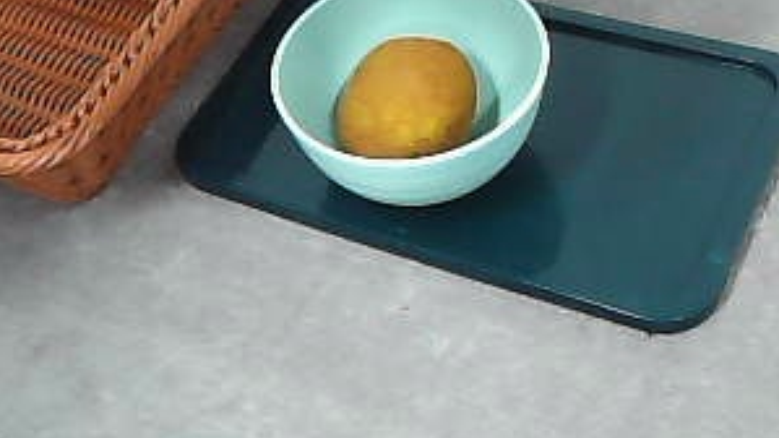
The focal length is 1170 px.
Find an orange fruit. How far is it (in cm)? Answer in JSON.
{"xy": [405, 100], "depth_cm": 50.2}
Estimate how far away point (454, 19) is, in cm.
53.6
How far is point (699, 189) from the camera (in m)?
0.514
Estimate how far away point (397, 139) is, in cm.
50.0
